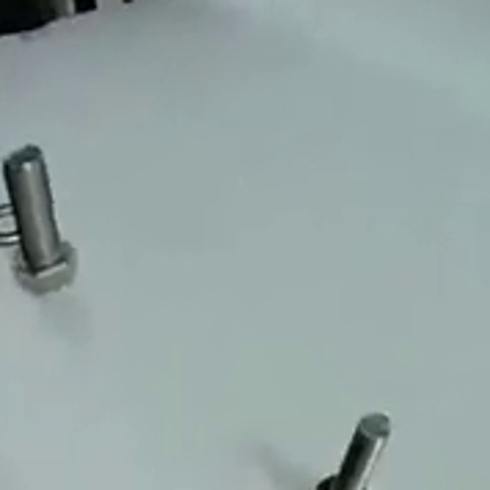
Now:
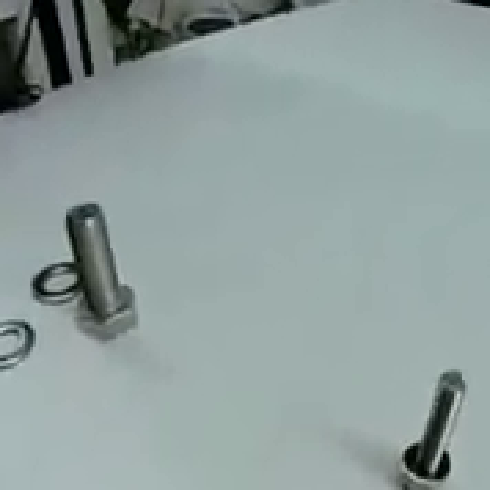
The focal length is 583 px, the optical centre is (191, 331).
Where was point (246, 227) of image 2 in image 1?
[218, 191]
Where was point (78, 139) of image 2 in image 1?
[70, 72]
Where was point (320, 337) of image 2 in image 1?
[264, 329]
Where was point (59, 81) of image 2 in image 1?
[82, 8]
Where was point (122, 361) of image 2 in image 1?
[54, 322]
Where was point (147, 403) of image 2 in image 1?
[59, 373]
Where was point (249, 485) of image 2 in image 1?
[141, 486]
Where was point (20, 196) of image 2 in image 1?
[1, 124]
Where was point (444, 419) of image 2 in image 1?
[360, 465]
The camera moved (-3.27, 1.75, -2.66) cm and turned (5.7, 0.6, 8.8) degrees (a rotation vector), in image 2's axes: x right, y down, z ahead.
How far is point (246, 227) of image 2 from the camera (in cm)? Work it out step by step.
Match in image 1: (218, 191)
Lens distortion: small
Corrected for the turn = (218, 191) rotated by (-5.7, -0.6, -8.8) degrees = (195, 249)
Disparity in x = 195 - 246 = -51 px
Pixels from centre = 195 - 191 = 4 px
Depth = (focal length * move right - pixels from centre * move ahead) / disparity = (583 * (-3.27) - 4 * (-2.66)) / (-51) = (-1906.41 - (-10.64)) / (-51) = -1895.77 / (-51) = 37.2 cm
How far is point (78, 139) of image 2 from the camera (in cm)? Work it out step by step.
Match in image 1: (70, 72)
Lens distortion: too large to triangulate
Depth by eye: about 50.8 cm
